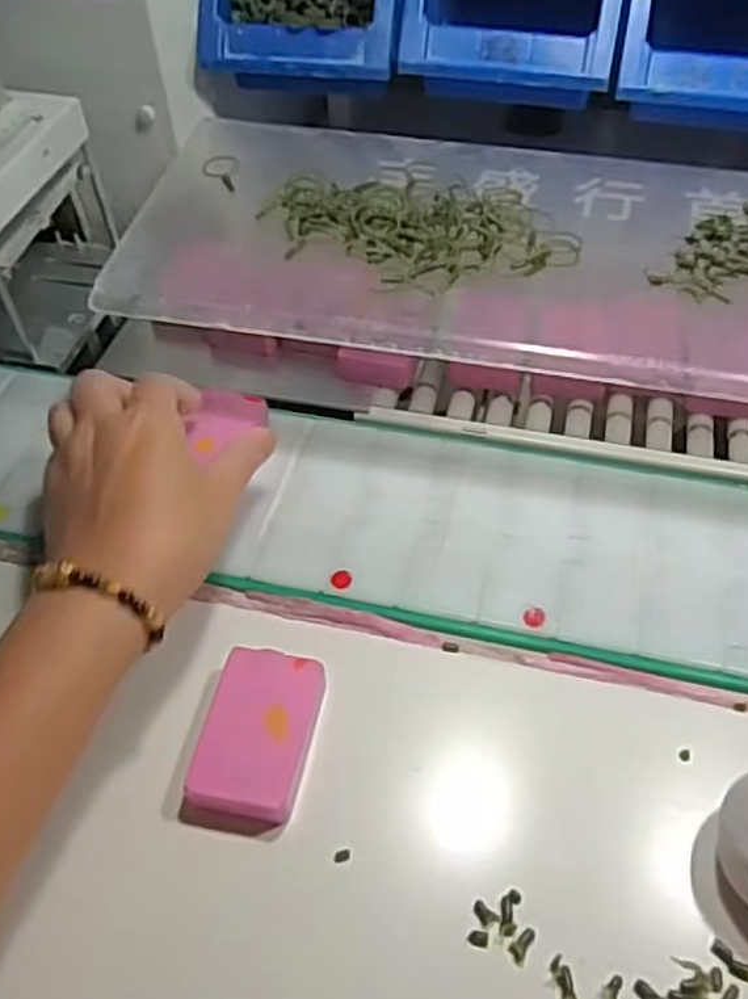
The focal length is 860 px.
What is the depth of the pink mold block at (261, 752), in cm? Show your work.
Edge pixels: (277, 651), (225, 831)
Physical span ~ 8.0 cm
Span in pixels = sqrt((277 - 225)**2 + (831 - 651)**2) = 187 px
Depth = focal length * physical span / span in pixels = 860 * 8.0 / 187 = 36.8 cm
